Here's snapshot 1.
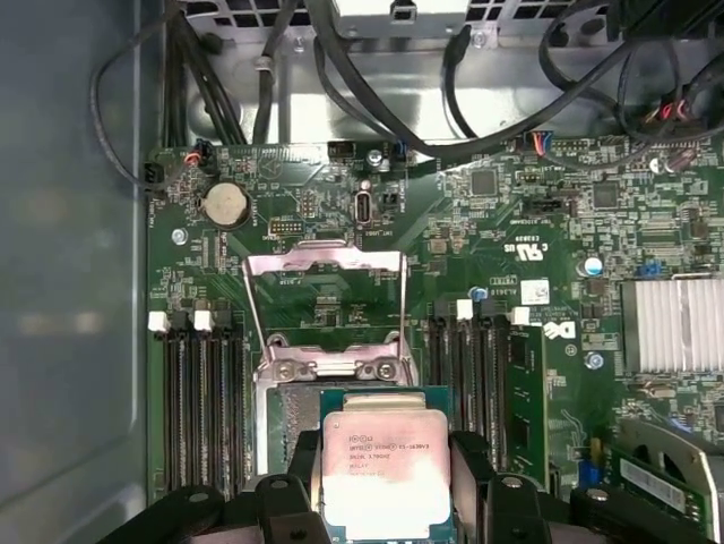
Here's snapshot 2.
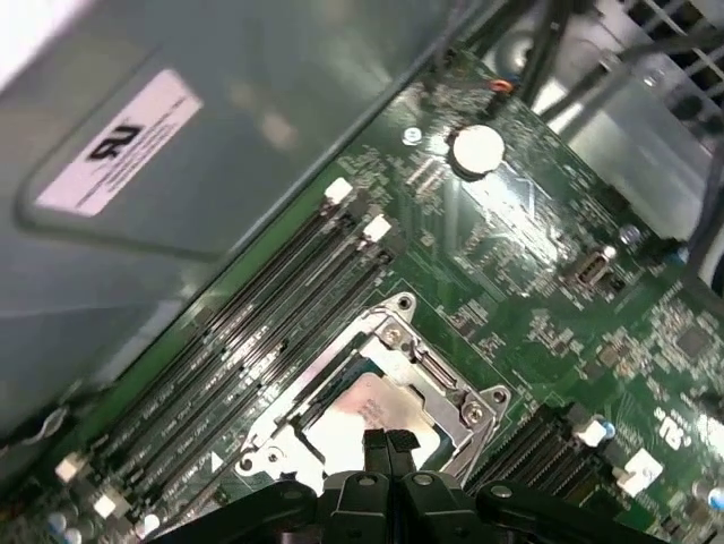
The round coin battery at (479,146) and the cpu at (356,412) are 0.118 m apart.
